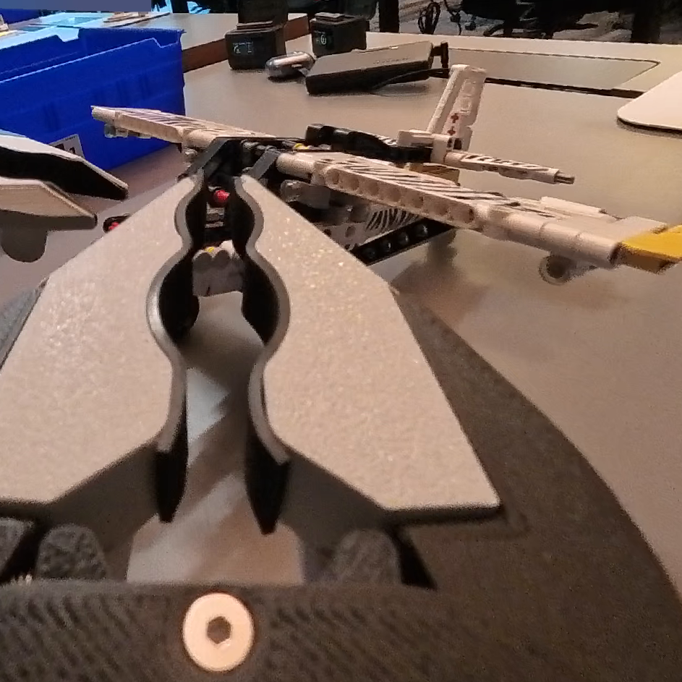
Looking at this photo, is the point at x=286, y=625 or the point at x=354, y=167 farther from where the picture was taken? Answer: The point at x=354, y=167.
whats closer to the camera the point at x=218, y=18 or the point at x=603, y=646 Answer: the point at x=603, y=646
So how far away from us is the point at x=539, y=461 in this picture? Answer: Approximately 7.9 centimeters.
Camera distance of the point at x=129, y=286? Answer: 9.0 centimeters from the camera.
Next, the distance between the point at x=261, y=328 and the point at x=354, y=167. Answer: I'd say 11.0 centimeters.
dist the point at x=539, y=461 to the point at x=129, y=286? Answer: roughly 6.2 centimeters
